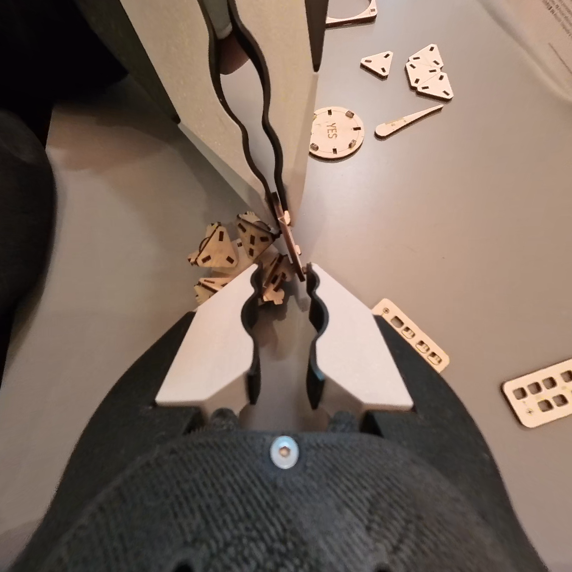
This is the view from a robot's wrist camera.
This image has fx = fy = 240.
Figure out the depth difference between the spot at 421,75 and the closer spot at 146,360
0.134 metres
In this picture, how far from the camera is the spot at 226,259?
0.157 metres
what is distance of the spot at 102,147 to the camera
0.220 metres
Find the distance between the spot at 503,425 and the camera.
0.139 metres
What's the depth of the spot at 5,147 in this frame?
0.173 metres
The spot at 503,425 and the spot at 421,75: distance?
0.273 metres
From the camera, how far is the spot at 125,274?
0.184 metres
